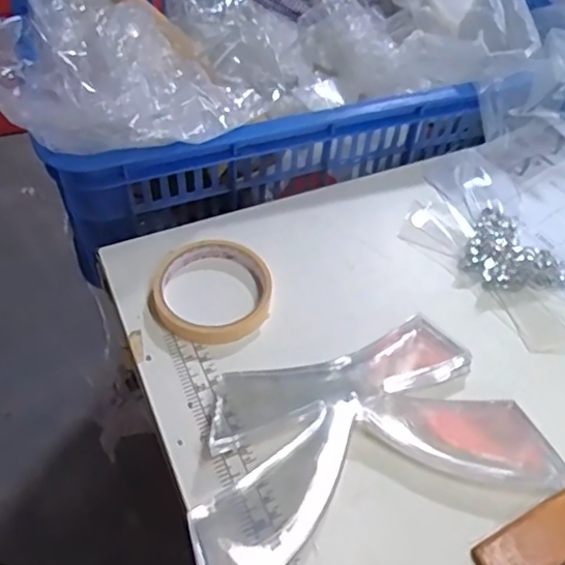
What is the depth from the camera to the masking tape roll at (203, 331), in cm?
49.6
